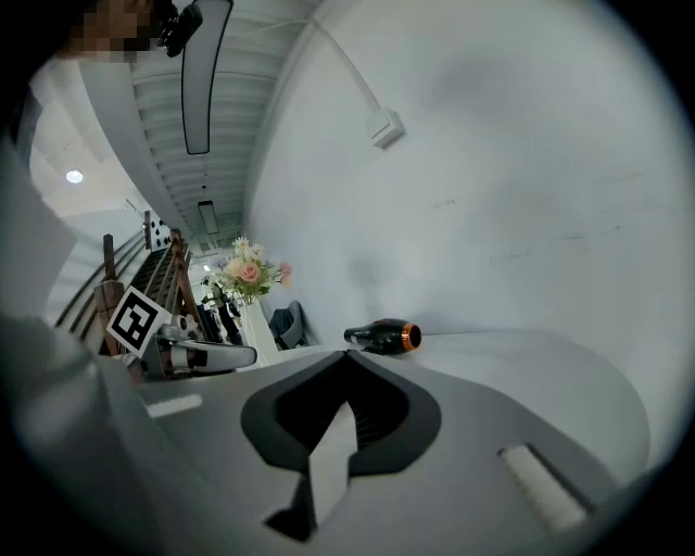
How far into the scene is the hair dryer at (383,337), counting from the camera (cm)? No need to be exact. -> I'd estimate 35 cm.
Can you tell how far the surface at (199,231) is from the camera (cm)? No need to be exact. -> Looks like 269 cm.
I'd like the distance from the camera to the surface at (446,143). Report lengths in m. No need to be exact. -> Roughly 0.29 m.
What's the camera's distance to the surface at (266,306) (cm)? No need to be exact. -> Roughly 280 cm.
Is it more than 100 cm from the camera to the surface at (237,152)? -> Yes
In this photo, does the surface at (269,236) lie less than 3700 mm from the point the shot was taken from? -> Yes
